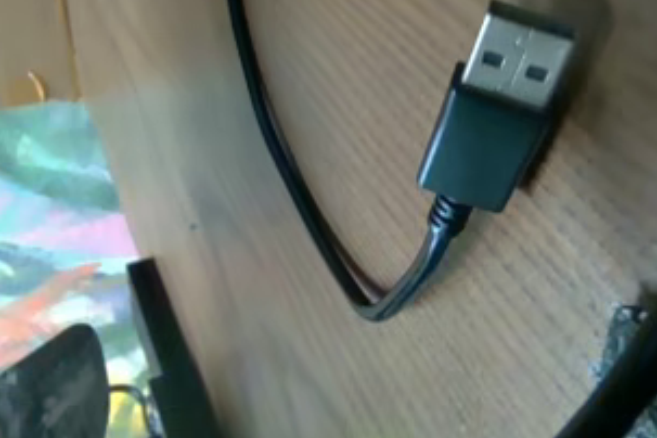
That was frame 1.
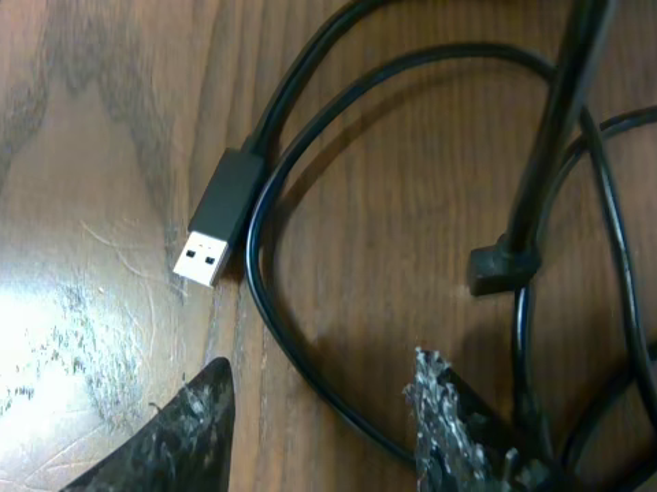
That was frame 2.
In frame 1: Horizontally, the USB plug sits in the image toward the right.
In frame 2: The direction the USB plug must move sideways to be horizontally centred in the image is right.
